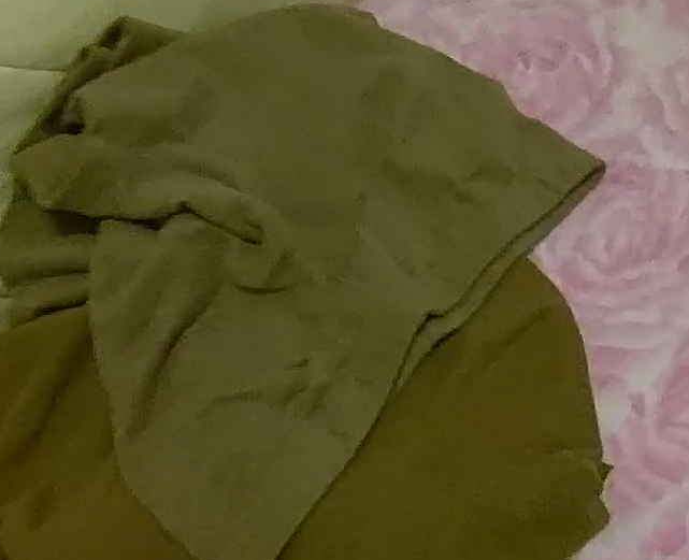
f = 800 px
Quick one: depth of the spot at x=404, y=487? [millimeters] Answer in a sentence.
The range from the camera to the spot at x=404, y=487 is 355 mm.
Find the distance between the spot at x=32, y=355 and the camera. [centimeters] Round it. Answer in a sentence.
From where the picture was taken, the spot at x=32, y=355 is about 48 cm away.
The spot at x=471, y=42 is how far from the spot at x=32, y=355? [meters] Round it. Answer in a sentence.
The spot at x=32, y=355 and the spot at x=471, y=42 are 0.35 m apart.
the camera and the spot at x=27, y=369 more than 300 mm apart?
Yes
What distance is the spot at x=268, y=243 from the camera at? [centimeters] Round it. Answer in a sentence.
The range from the camera to the spot at x=268, y=243 is 46 cm.
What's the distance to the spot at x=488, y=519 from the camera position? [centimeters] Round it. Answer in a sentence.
The depth of the spot at x=488, y=519 is 32 cm.
